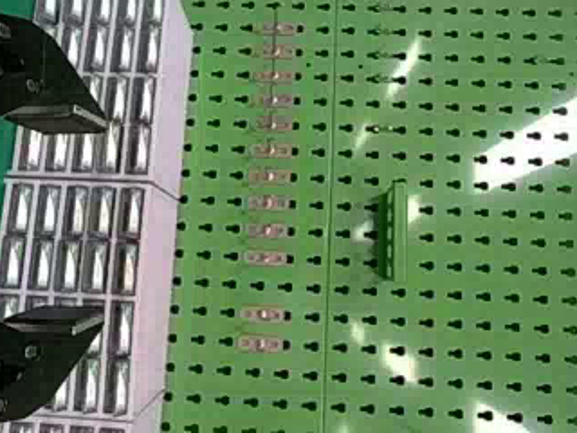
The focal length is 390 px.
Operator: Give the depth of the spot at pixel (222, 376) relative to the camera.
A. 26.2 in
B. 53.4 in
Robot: A.
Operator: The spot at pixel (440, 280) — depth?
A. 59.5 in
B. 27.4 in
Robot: B.
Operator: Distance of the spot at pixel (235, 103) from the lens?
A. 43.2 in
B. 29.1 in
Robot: B.
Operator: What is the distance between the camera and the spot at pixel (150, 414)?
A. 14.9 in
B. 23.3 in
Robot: B.
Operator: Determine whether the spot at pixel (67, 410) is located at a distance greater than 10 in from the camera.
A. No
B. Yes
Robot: B.
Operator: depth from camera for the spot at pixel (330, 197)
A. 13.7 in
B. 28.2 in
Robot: B.
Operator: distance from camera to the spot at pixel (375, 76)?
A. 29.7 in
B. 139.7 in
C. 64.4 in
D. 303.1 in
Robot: A.
